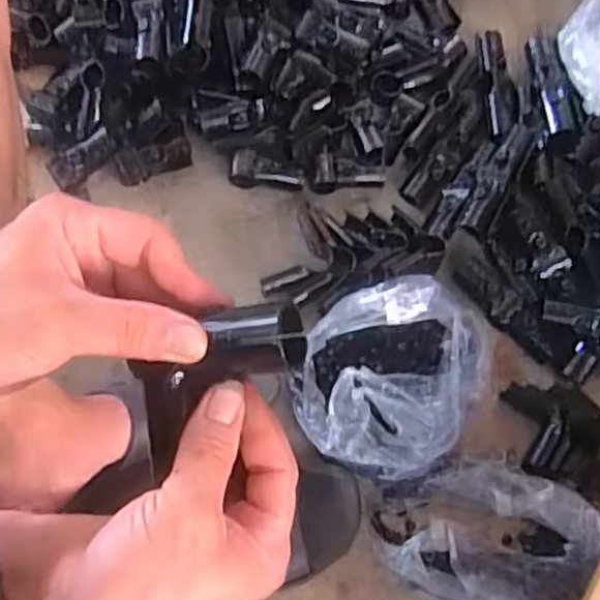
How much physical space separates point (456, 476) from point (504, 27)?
52.6 cm

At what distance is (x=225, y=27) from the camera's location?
0.81 metres

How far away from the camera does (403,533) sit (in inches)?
27.18

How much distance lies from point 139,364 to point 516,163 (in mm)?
575

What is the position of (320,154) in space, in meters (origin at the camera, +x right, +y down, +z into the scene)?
(0.021, -0.153, 0.804)

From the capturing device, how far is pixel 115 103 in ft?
2.64

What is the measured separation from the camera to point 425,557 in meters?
0.67

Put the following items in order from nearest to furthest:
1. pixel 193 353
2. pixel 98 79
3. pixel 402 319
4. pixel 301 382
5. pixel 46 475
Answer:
pixel 193 353
pixel 46 475
pixel 402 319
pixel 301 382
pixel 98 79

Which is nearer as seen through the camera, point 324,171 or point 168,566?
point 168,566

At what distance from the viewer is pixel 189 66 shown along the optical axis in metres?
0.79

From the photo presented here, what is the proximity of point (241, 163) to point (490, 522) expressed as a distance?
1.484ft

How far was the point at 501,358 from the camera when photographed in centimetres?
76.4

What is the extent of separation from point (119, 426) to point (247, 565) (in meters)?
0.32

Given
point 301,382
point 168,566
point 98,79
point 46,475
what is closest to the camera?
point 168,566

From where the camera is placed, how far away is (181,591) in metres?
0.28

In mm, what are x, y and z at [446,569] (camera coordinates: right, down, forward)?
(137, 252, 661)

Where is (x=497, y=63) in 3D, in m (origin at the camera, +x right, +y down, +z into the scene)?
(0.222, -0.263, 0.867)

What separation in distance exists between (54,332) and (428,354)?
484 mm

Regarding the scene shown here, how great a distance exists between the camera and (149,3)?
30.95 inches

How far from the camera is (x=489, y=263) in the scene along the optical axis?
77.3cm

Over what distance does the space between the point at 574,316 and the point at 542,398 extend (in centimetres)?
8.7

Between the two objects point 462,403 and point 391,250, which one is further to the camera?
point 391,250
